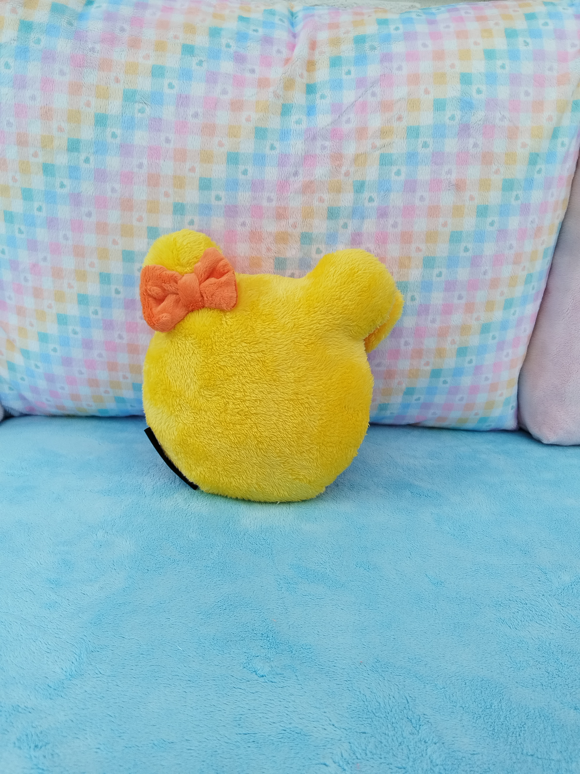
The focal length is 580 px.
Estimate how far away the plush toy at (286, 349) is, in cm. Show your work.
Opposite edges: (210, 238), (212, 493)
Physical size ≈ 21.5 cm
Size in the image = √((212 − 210)² + (493 − 238)²) = 255 px
Depth = focal length × physical size ÷ size in the image = 580 × 21.5 ÷ 255 = 48.9 cm
